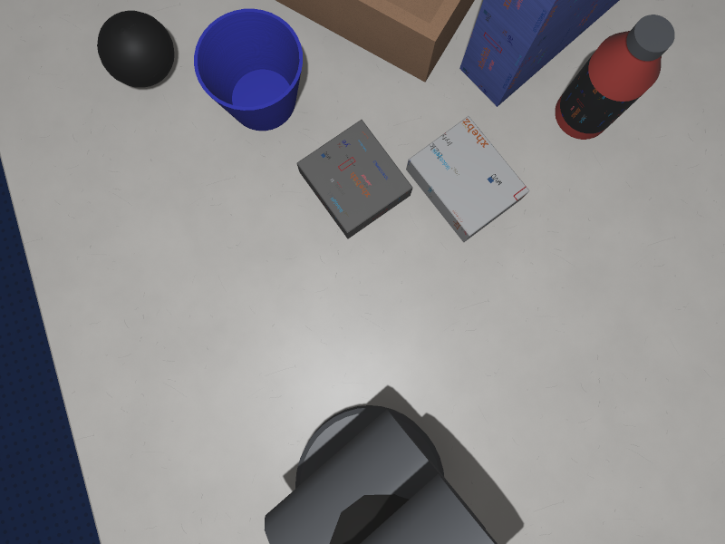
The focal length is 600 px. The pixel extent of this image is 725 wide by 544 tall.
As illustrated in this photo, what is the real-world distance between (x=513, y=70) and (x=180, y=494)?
1.539 feet

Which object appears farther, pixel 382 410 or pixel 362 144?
pixel 362 144

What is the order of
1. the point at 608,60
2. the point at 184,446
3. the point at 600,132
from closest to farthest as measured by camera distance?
the point at 608,60
the point at 184,446
the point at 600,132

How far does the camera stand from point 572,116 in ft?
1.801

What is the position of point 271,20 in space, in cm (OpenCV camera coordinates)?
(-7.8, -21.7, 51.3)

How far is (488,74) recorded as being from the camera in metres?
0.551

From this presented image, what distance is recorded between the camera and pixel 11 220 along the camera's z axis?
1318 mm

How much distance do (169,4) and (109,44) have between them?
10.5 centimetres

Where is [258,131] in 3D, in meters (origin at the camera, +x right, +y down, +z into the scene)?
(-0.100, -0.135, 0.575)

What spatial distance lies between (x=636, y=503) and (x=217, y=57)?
0.544m

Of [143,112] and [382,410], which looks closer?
[382,410]

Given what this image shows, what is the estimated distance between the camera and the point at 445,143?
54.3 cm

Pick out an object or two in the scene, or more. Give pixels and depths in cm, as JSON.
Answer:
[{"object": "box", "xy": [466, 179], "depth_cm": 53.8}, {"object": "ball", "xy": [135, 49], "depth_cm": 52.1}, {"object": "bottle", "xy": [613, 78], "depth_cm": 47.3}, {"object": "cup", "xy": [251, 66], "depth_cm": 57.4}]

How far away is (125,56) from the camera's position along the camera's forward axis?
52.2cm

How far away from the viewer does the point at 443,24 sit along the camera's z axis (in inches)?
20.19

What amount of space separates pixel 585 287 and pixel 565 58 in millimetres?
229

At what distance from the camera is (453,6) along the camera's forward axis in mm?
515

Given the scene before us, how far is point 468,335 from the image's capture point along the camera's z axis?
1.797ft
